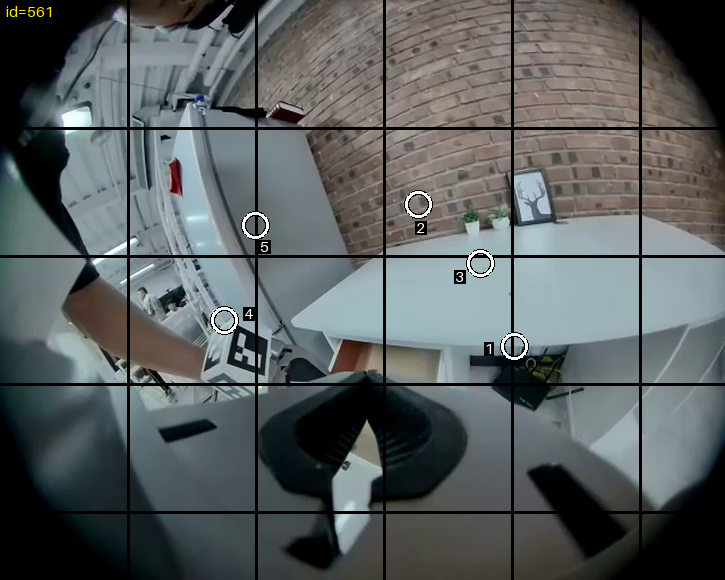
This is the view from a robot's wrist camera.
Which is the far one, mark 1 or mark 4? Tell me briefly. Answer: Mark 4 is farther.
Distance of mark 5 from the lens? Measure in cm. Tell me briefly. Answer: About 48.7 cm from the camera.
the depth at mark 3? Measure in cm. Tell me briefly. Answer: Its depth is about 34.8 cm.
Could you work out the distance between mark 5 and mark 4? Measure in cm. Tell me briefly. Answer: Roughly 62.8 cm in a straight line.
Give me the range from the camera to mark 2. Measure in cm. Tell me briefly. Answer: It's about 68.2 cm away.
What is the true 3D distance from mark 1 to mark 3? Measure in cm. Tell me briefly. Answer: 25.0 cm
